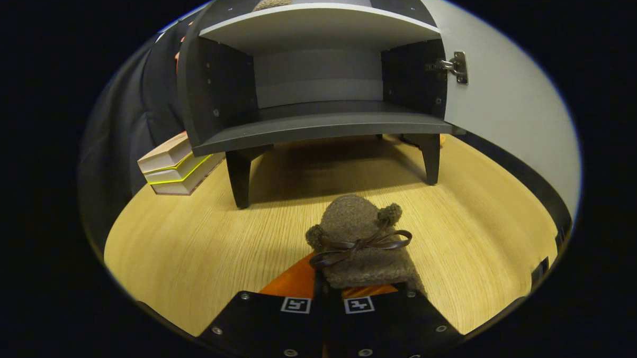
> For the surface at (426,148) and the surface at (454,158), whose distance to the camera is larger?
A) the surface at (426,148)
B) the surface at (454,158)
B)
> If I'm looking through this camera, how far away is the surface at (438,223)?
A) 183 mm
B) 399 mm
A)
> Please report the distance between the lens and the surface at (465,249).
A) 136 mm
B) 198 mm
A)
